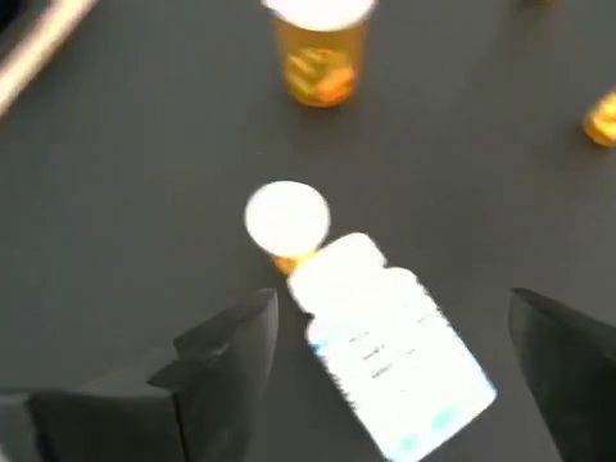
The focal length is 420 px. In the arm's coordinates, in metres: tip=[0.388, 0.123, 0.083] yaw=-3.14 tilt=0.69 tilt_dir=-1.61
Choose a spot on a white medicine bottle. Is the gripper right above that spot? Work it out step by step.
White medicine bottle: at (388, 347)
Spot straight below the gripper: (375, 323)
Gap right in the image ≈ 0.005 m
Gap up in the image ≈ -0.009 m
Image right, in the arm's axes = (cos(yaw), sin(yaw)) = (cos(-3.14), sin(-3.14)) = (-1.000, -0.002)
Image up, in the arm's axes = (-sin(yaw), cos(yaw)) = (0.002, -1.000)
Move = gap right × image right + gap up × image up = 0.005 × (-1.000, -0.002) + (-0.009) × (0.002, -1.000) = (-0.005, 0.009) m
Goal = tip + move = (0.388, 0.123) + (-0.005, 0.009) = (0.383, 0.132) m
Length of the move = √((-0.005)² + 0.009²) = 0.010 m
Lined up (within 0.02 m)? 0.010 < 0.02, so yes
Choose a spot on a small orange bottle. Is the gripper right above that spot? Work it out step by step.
Small orange bottle: at (286, 222)
Spot straight below the gripper: (375, 323)
Gap right in the image ≈ -0.032 m
Gap up in the image ≈ 0.033 m
Image right, in the arm's axes = (cos(yaw), sin(yaw)) = (cos(-3.14), sin(-3.14)) = (-1.000, -0.002)
Image up, in the arm's axes = (-sin(yaw), cos(yaw)) = (0.002, -1.000)
Move = gap right × image right + gap up × image up = -0.032 × (-1.000, -0.002) + 0.033 × (0.002, -1.000) = (0.032, -0.033) m
Goal = tip + move = (0.388, 0.123) + (0.032, -0.033) = (0.420, 0.090) m
Length of the move = √(0.032² + (-0.033)²) = 0.046 m
Lined up (within 0.02 m)? 0.046 ≥ 0.02, so no
